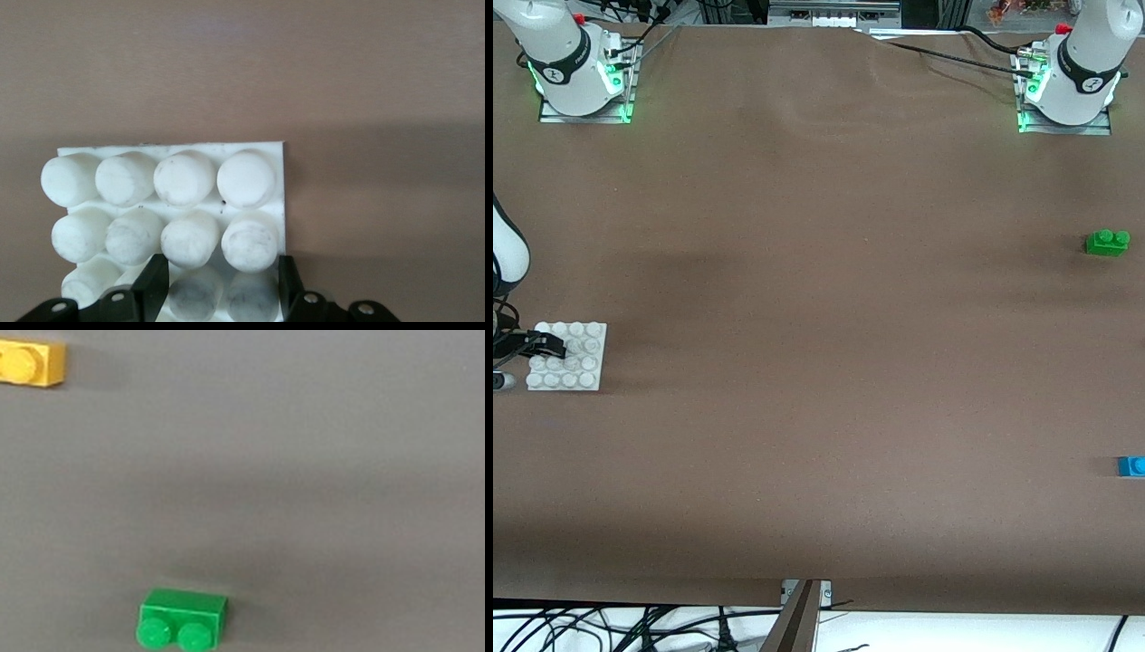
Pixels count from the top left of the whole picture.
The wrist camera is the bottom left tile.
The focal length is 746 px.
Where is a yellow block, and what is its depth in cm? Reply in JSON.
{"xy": [12, 359], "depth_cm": 54.2}
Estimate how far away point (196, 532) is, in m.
0.62
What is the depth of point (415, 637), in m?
0.64
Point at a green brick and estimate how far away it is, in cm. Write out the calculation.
Position in the image: (183, 620)
Opposite edges: (139, 617), (223, 626)
Apparent size = √((223 − 139)² + (626 − 617)²) = 84 px
Physical size ≈ 6.6 cm
Distance from the camera = focal length × physical size / apparent size = 746 × 6.6 / 84 = 58.6 cm
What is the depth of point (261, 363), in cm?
59.6
